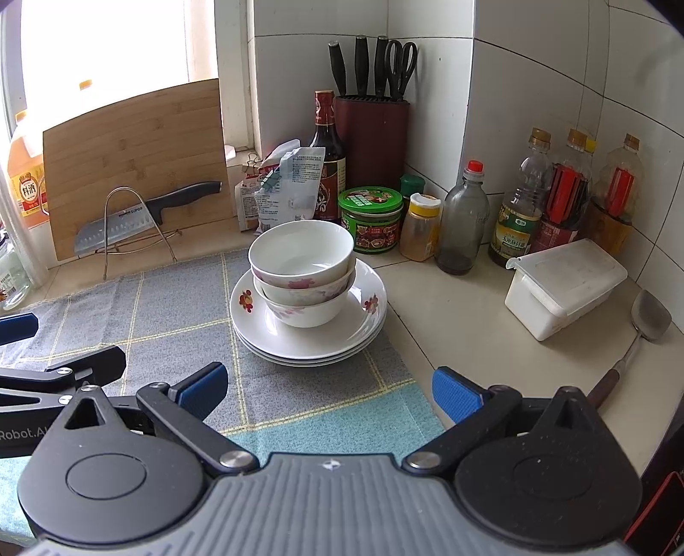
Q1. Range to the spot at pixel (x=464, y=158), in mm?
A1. Roughly 408 mm

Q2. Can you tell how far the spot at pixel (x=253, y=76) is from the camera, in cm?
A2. Roughly 48.2 cm

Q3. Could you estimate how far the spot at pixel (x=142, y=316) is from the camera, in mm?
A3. Roughly 398 mm

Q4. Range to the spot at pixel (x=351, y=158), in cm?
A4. Roughly 50.9 cm

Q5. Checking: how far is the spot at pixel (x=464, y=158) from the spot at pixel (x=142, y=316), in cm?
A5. Roughly 51.8 cm

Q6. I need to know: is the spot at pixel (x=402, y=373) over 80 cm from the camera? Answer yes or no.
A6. No

